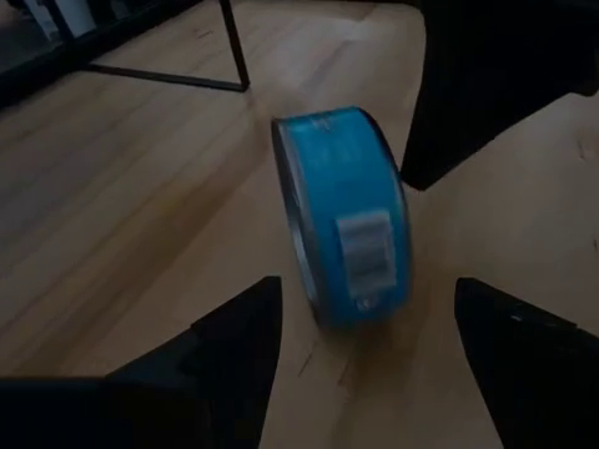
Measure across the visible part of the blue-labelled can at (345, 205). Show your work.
Real span ≈ 7.4 cm
Endpoints: (326, 113), (369, 318)
Span in pixels = √((369 − 326)² + (318 − 113)²) = 209 px
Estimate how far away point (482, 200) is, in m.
0.23
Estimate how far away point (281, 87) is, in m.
0.34
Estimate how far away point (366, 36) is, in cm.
40.4
